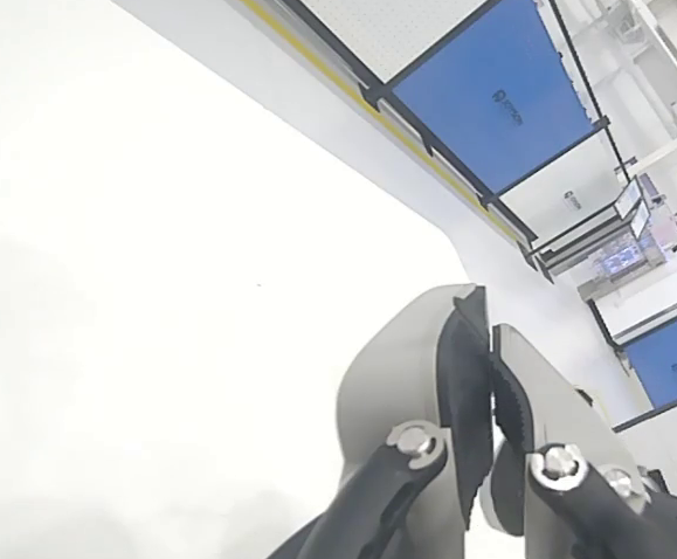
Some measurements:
1. So which is further, pixel column 59, row 325 or pixel column 266, row 352?
pixel column 266, row 352
2. Between pixel column 513, row 36 and pixel column 137, row 354, which is at greater depth?
pixel column 513, row 36
3. Range to pixel column 588, row 12?
approx. 489.2 centimetres
4. how far is it pixel column 513, row 36 to pixel column 71, row 103
approx. 257.9 centimetres
5. Can you tell how far pixel column 115, row 268 is from the camera?
approx. 31.4 centimetres
6. Is pixel column 71, row 103 nearer than 50 centimetres to the camera or not?
yes
